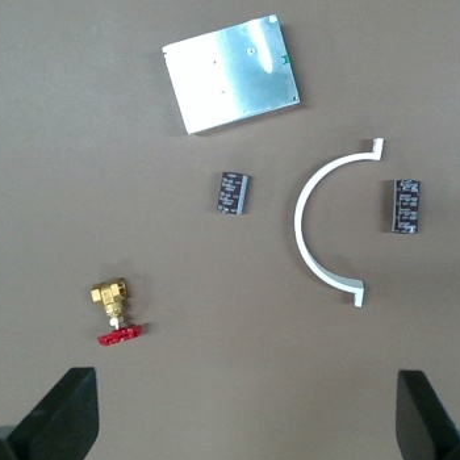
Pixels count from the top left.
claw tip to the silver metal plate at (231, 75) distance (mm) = 447
